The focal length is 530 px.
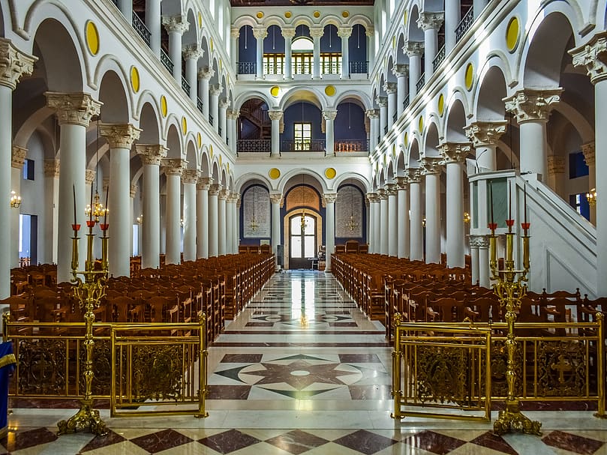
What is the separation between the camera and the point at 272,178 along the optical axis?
30208mm

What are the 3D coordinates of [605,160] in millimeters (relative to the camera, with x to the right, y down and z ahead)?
(3985, -880, 7091)

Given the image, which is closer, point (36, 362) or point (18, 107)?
point (36, 362)

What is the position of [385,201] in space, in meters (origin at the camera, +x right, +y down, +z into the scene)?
(4.04, -1.30, 26.37)

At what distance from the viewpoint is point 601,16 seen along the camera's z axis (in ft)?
22.8

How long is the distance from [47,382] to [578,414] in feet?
16.8

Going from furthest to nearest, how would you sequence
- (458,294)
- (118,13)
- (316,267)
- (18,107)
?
(316,267) → (18,107) → (118,13) → (458,294)

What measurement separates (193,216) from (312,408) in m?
16.1

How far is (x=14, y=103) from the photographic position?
1561 centimetres

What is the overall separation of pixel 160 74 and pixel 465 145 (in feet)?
28.0

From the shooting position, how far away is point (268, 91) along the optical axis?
2956 centimetres

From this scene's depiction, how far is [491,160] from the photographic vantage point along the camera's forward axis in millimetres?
12187

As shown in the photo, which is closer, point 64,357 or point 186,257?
point 64,357

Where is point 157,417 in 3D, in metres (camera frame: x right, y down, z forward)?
(-1.39, 1.80, 5.03)

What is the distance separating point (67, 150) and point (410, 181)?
13.4 m

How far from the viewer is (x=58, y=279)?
971 centimetres

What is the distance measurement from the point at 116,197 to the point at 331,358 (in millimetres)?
6918

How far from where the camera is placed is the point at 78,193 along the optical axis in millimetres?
9826

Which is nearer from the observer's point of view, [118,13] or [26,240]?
[118,13]

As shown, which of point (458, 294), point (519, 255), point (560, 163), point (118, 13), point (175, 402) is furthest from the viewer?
point (560, 163)

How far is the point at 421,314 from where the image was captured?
733 centimetres

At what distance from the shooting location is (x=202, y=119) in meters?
20.5

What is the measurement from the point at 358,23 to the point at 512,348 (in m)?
27.9
